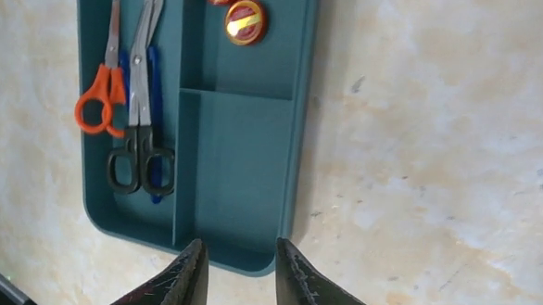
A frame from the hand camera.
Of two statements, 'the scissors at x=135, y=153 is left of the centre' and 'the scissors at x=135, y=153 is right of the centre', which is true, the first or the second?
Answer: the first
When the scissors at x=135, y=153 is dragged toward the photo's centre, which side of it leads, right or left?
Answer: right
